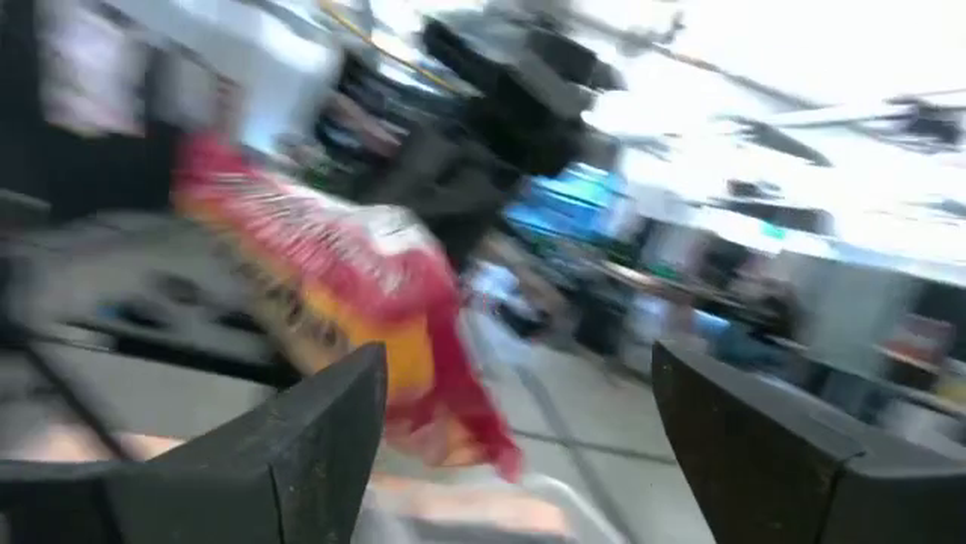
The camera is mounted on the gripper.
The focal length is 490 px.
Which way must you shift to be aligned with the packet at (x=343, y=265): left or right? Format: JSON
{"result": "left"}
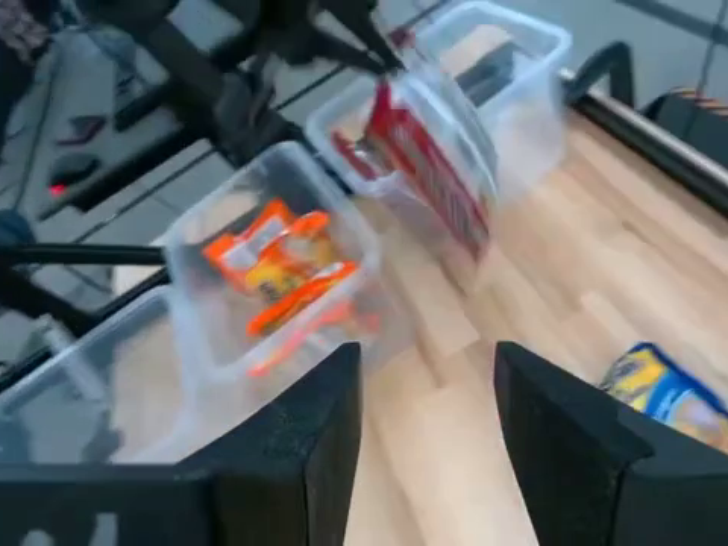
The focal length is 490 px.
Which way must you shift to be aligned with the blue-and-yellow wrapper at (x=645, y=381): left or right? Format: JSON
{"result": "right"}
